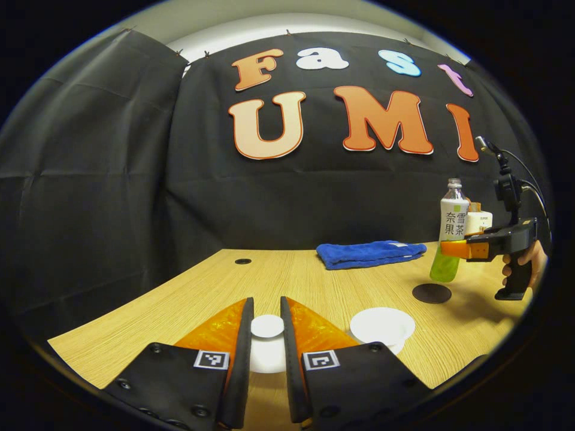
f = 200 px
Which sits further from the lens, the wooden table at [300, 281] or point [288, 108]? Point [288, 108].
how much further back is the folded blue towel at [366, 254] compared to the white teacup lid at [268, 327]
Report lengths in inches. 20.4 in.
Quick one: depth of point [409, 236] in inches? 28.9 in.
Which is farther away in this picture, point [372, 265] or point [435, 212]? Point [435, 212].
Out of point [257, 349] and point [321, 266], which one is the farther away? Point [321, 266].
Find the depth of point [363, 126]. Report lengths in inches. 26.2 in.
